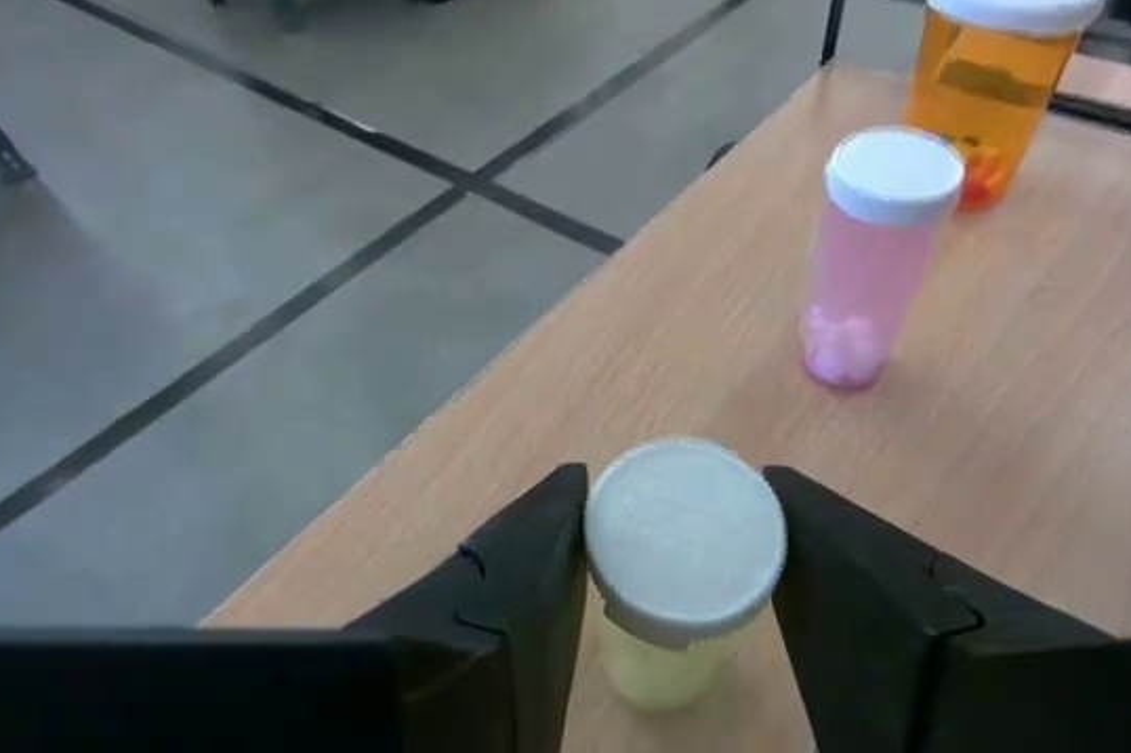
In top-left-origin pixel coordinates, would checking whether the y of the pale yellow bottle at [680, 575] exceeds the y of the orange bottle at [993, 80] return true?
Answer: yes
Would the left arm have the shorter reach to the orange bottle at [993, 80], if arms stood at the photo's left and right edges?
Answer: no
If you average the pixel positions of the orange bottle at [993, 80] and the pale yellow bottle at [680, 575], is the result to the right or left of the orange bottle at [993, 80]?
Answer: left
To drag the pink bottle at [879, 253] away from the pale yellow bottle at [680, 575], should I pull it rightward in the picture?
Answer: yes
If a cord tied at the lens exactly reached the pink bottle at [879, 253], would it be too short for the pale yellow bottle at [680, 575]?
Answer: no
